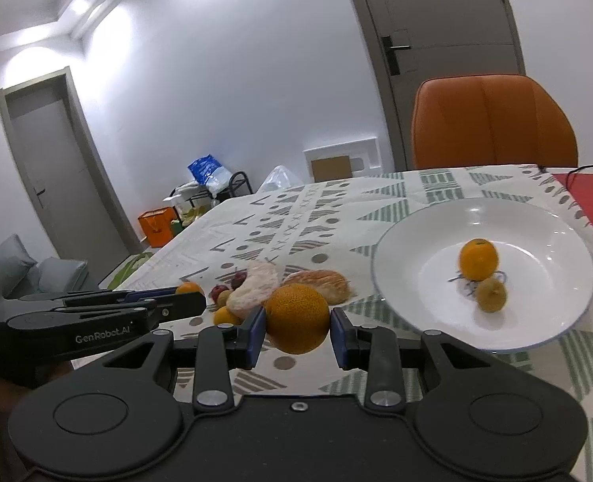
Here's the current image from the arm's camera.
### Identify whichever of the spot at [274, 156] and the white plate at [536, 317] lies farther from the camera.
the spot at [274, 156]

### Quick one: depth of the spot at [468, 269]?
225mm

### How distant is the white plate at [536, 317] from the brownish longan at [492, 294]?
47mm

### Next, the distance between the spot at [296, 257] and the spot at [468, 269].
197mm

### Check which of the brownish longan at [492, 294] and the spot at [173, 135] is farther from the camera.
the spot at [173, 135]

